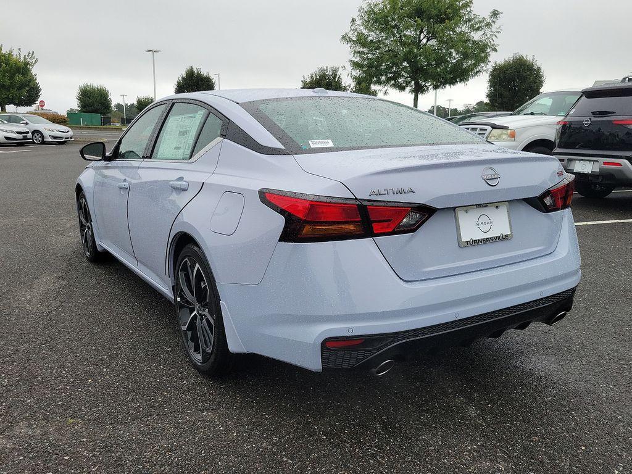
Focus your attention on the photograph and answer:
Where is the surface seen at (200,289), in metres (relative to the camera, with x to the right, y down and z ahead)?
(-0.59, 0.27, 2.82)

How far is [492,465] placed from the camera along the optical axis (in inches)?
85.4

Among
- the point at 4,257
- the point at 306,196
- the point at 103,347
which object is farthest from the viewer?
the point at 4,257

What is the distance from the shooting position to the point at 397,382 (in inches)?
112

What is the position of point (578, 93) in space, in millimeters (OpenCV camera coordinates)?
(4559, -2491, 9570)

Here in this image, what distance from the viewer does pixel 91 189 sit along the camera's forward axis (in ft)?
15.2

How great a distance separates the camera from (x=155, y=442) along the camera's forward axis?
2312 millimetres

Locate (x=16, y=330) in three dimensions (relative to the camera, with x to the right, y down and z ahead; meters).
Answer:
(-1.90, 0.59, 3.51)

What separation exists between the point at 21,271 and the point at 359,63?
25.8 m

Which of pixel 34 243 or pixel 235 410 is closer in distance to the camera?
pixel 235 410

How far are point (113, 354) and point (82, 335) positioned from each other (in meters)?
0.39

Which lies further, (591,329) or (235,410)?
(591,329)

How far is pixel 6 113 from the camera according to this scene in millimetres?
26953

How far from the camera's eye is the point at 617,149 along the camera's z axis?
23.4 feet

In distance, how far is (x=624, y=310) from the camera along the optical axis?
389 cm

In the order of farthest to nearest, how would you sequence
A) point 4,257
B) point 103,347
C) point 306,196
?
1. point 4,257
2. point 103,347
3. point 306,196

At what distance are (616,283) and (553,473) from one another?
9.59 feet

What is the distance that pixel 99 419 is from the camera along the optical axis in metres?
2.49

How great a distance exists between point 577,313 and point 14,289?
13.9 ft

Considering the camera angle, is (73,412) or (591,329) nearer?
(73,412)

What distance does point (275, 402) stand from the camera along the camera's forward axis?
2.64m

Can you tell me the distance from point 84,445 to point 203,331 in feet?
2.54

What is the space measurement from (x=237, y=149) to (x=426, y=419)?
153 centimetres
